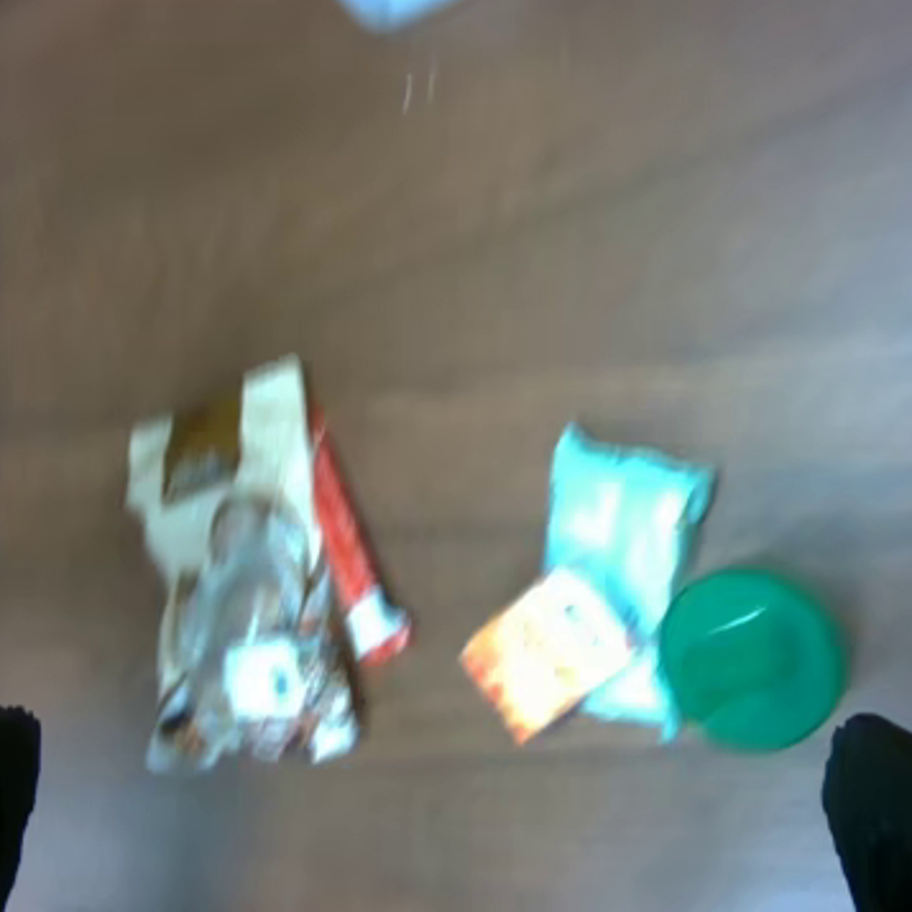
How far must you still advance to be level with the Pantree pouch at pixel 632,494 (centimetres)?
26.5 centimetres ahead.
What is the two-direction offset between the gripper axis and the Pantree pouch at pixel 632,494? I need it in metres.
To center the Pantree pouch at pixel 632,494 on the tool axis, the gripper moves 0.088 metres to the right and 0.105 metres down.
